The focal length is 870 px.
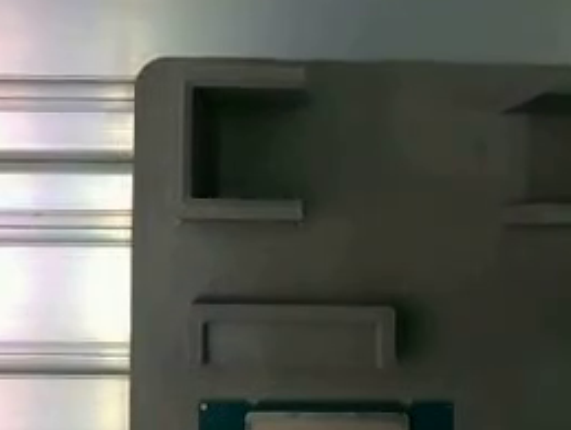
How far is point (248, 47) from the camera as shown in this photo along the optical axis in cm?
26.1

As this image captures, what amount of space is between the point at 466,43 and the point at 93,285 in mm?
133

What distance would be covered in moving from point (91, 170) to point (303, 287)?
72mm

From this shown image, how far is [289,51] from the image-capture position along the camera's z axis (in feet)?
0.856

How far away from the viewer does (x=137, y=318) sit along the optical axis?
0.254 metres

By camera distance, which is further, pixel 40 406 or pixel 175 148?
pixel 40 406

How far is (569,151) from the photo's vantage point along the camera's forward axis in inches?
10.14

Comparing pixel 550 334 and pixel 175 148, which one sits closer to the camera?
pixel 175 148

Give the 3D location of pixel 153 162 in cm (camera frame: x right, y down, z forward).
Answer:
(-3.9, -1.6, 25.5)

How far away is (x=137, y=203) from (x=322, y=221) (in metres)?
0.054

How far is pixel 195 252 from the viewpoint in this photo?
0.836ft

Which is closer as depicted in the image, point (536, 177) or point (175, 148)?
point (175, 148)

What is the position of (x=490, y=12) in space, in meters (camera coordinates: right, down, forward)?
(0.062, -0.061, 0.263)

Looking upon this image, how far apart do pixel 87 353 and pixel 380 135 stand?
0.108 meters

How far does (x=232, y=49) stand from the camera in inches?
10.26

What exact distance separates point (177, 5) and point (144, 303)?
0.292 ft

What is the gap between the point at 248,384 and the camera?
0.246 meters

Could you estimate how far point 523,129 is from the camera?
0.257 meters

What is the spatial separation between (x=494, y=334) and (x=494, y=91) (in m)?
0.071

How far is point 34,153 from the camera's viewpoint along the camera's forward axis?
10.23 inches

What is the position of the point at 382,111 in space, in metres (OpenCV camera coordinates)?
(0.028, -0.030, 0.256)
